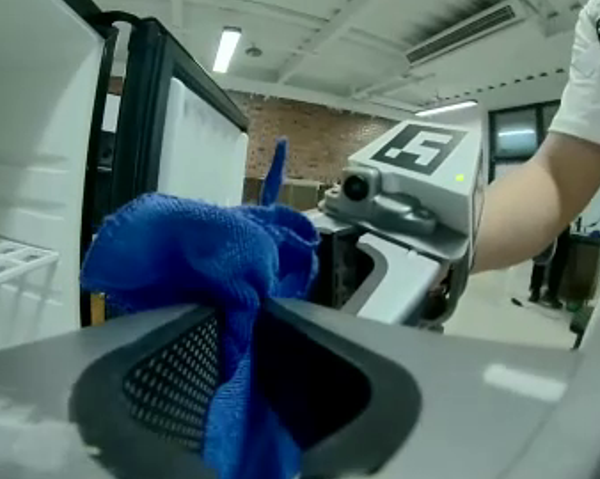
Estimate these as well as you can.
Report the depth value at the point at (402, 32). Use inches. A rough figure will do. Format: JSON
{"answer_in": 96}
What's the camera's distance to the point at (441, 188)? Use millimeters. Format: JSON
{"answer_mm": 148}
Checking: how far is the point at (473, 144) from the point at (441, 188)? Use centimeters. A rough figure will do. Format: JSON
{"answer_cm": 5}
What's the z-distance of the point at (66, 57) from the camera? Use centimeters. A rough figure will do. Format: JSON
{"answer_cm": 13}
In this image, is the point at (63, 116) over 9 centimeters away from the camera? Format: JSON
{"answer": true}
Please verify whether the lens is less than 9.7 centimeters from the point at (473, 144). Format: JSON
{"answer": false}
